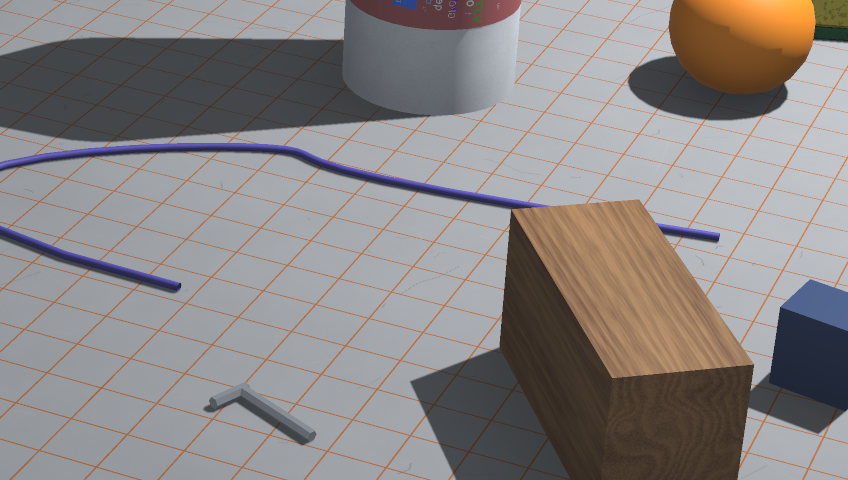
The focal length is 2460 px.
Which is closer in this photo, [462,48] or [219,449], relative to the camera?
[219,449]

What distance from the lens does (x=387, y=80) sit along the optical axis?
1049mm

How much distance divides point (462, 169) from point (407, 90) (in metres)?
0.056

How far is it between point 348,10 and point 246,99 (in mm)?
58

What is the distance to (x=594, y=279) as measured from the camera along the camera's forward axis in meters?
0.824

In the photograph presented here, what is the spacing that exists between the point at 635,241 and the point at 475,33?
0.215 metres

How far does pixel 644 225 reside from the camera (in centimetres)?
85.8

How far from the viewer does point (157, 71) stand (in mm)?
1074

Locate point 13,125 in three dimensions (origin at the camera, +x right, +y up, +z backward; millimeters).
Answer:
(-170, 47, -1021)

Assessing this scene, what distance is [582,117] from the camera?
1.058 metres

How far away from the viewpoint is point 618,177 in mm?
1012

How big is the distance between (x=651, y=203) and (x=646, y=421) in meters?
0.224

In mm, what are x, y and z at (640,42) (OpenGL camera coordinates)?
(99, 91, -1130)

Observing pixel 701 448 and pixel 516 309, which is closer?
pixel 701 448

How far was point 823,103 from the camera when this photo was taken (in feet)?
3.558

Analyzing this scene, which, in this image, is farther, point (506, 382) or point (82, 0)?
point (82, 0)

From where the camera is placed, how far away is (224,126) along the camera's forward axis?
3.384ft
